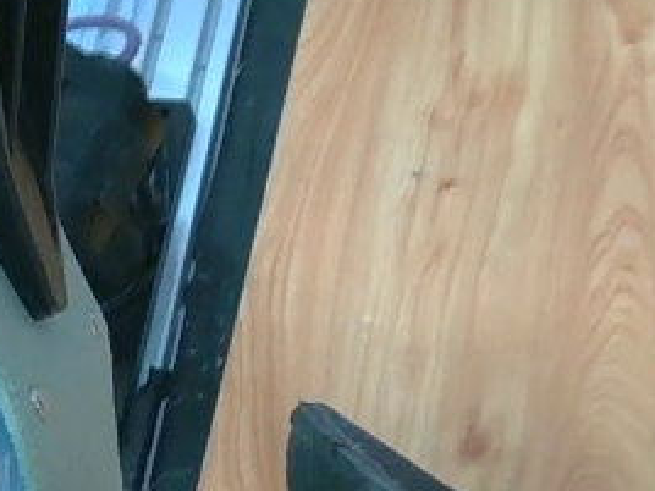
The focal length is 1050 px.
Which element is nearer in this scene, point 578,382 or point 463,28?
point 578,382

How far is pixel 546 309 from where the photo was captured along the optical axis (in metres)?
0.504

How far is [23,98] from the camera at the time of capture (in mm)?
205

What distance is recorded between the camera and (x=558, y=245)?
51.8 cm

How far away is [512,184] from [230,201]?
136mm

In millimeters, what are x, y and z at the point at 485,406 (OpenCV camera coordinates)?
(65, 71, 484)

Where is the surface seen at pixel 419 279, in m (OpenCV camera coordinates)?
(0.039, 0.016, 0.515)

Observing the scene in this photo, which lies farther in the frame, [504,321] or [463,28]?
[463,28]

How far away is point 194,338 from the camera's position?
0.524 m

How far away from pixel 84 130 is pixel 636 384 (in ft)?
0.843

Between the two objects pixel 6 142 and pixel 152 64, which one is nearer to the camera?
pixel 6 142

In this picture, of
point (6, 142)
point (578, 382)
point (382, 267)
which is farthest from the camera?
point (382, 267)

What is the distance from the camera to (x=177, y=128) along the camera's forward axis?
564 millimetres

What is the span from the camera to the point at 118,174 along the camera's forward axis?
41.6 centimetres

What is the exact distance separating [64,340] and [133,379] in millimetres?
298

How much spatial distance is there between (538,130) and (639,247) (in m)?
0.075

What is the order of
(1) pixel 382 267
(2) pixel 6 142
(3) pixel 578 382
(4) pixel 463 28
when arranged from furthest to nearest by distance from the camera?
(4) pixel 463 28 → (1) pixel 382 267 → (3) pixel 578 382 → (2) pixel 6 142

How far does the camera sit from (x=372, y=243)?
1.726ft

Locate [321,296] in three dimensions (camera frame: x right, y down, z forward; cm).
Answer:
(-0.5, 2.5, 51.5)

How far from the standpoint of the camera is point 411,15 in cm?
58.6

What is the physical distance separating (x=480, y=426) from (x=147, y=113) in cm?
19.7

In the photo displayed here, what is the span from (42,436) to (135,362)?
0.336 meters

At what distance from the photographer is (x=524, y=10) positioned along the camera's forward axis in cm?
58.2
